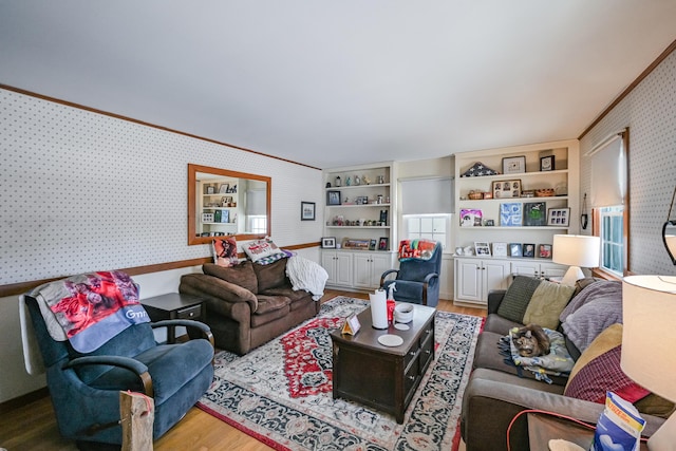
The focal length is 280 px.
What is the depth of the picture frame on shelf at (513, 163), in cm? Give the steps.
Opposite edges: (501, 164), (526, 164)
Physical span ≈ 35.7 cm
Apparent span = 526 - 501 = 25 px
Depth = focal length * physical span / apparent span = 280 * 35.7 / 25 = 399.8 cm
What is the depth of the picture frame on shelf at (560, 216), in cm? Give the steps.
Opposite edges: (547, 217), (569, 217)
Physical span ≈ 30.4 cm
Apparent span = 569 - 547 = 22 px
Depth = focal length * physical span / apparent span = 280 * 30.4 / 22 = 386.9 cm
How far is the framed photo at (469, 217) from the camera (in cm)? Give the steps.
Opposite edges: (459, 217), (482, 217)
Physical span ≈ 35.9 cm
Apparent span = 482 - 459 = 23 px
Depth = focal length * physical span / apparent span = 280 * 35.9 / 23 = 437.0 cm
